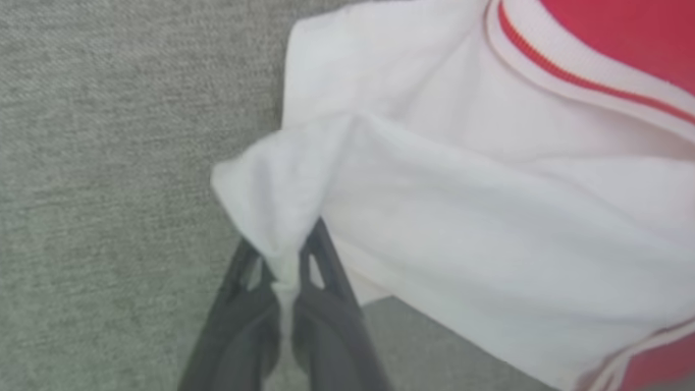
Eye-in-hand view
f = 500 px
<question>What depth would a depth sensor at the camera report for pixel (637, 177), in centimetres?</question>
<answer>around 13.4 centimetres</answer>
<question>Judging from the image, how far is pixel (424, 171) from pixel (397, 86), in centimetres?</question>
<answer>around 2.2 centimetres</answer>
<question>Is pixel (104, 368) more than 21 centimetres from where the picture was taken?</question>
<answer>no</answer>
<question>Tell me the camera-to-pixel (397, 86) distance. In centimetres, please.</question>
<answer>around 11.9 centimetres</answer>
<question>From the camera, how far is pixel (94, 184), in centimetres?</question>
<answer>around 10.7 centimetres</answer>
